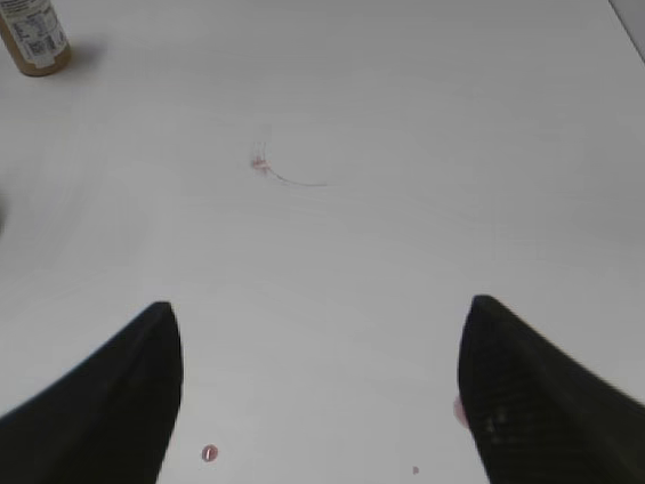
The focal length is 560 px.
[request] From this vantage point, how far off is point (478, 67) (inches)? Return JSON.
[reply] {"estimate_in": 20}
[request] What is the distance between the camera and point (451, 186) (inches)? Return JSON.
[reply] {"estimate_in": 17}
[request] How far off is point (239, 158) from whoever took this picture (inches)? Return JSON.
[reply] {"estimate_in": 18}
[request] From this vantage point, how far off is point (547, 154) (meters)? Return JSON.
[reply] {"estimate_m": 0.44}
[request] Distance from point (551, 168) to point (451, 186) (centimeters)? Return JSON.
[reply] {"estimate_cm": 8}
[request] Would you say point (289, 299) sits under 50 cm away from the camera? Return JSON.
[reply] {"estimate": true}
